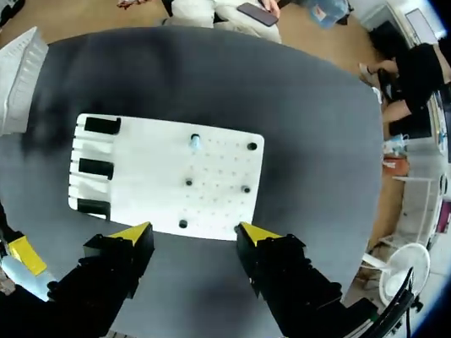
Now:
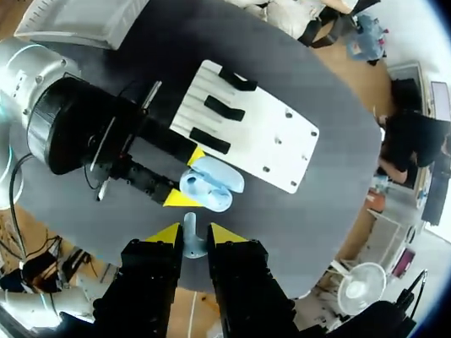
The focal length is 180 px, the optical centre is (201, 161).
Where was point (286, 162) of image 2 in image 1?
[214, 204]
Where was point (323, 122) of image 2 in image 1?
[267, 121]
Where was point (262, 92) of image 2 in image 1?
[143, 123]
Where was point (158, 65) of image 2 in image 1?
[48, 138]
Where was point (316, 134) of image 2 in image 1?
[257, 145]
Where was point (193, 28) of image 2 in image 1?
[69, 82]
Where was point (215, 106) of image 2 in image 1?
[89, 167]
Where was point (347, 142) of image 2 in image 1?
[324, 131]
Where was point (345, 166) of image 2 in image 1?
[330, 167]
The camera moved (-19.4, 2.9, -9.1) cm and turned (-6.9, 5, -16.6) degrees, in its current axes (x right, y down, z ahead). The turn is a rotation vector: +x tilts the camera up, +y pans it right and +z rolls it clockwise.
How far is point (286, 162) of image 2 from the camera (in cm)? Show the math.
Match in image 1: (214, 204)
Lens distortion: too large to triangulate
Depth by eye ≈ 34.3 cm
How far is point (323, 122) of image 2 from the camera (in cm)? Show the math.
Match in image 1: (267, 121)
Lens distortion: too large to triangulate
Depth by eye ≈ 35.0 cm
